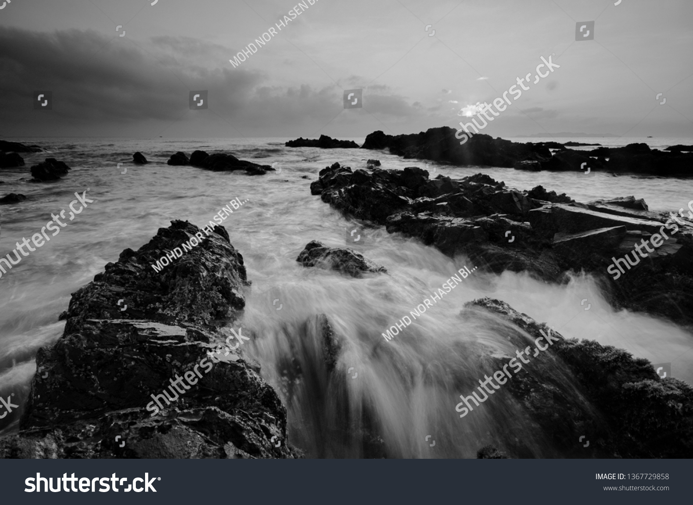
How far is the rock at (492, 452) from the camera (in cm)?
360.3
